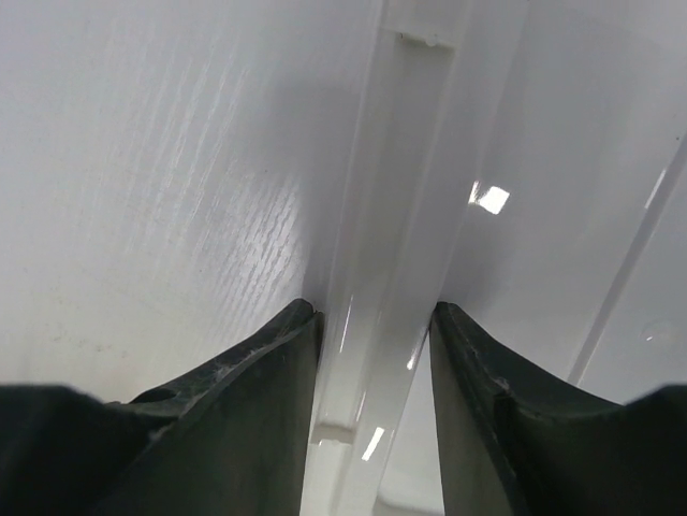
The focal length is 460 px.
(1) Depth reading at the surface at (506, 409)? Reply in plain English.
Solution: 6.9 cm.
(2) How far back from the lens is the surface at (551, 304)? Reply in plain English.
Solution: It's about 14.8 cm away.
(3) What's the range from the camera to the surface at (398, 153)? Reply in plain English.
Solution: Close to 13.2 cm.
